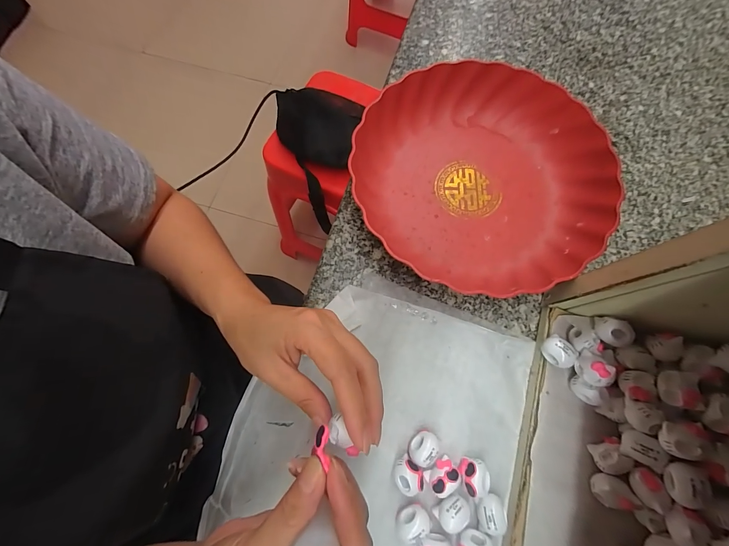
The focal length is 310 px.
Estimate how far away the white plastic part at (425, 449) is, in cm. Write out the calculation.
Edges: (423, 429), (423, 468)
True size ≈ 3.1 cm
Size in pixels = 468 - 429 = 39 px
Depth = focal length · true size / size in pixels = 310 · 3.1 / 39 = 24.6 cm
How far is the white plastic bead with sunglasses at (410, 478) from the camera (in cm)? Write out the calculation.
Edges: (406, 453), (406, 496)
True size ≈ 3.4 cm
Size in pixels = 496 - 453 = 43 px
Depth = focal length · true size / size in pixels = 310 · 3.4 / 43 = 24.5 cm
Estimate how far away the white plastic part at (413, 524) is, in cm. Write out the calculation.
Edges: (413, 503), (413, 544)
True size ≈ 3.1 cm
Size in pixels = 544 - 503 = 41 px
Depth = focal length · true size / size in pixels = 310 · 3.1 / 41 = 23.4 cm
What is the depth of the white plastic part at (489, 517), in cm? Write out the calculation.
Edges: (488, 493), (497, 536)
True size ≈ 3.4 cm
Size in pixels = √((497 - 488)² + (536 - 493)²) = 44 px
Depth = focal length · true size / size in pixels = 310 · 3.4 / 44 = 24.0 cm
